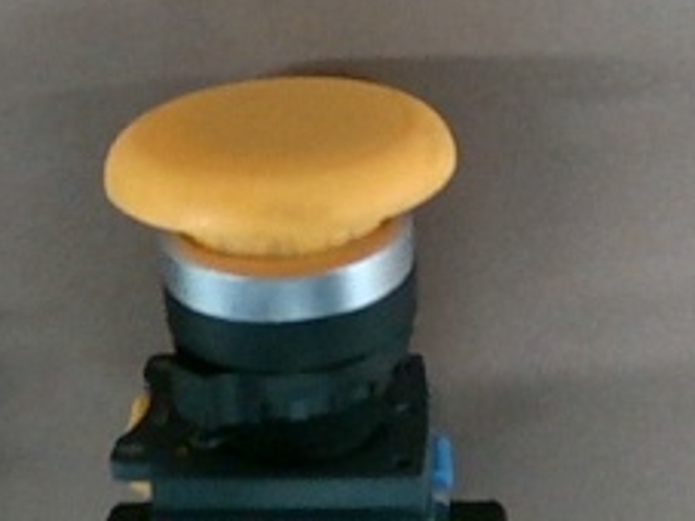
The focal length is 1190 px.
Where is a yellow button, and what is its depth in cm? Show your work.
Position in the image: (270, 167)
Edge pixels: (105, 167), (454, 167)
Span in the image = 454 - 105 = 349 px
Actual span: about 4.0 cm
Depth = focal length * actual span / span in the image = 1190 * 4.0 / 349 = 13.6 cm
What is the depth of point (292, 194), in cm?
12.8
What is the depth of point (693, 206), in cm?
16.2
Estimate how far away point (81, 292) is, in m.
0.17
